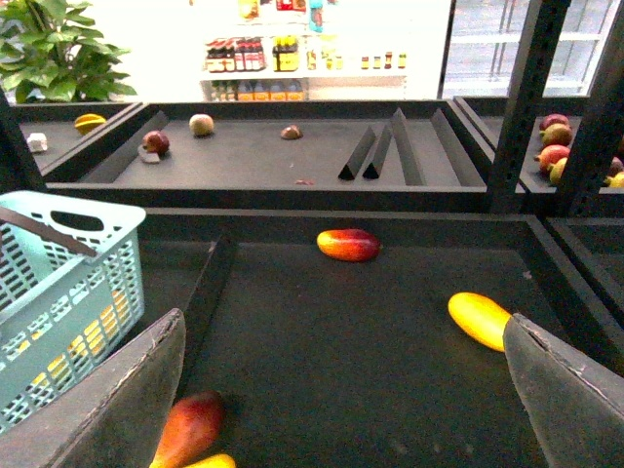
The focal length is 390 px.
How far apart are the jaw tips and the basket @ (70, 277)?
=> ~444 mm.
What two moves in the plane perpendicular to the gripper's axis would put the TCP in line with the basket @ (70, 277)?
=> 285 mm left and 189 mm down.
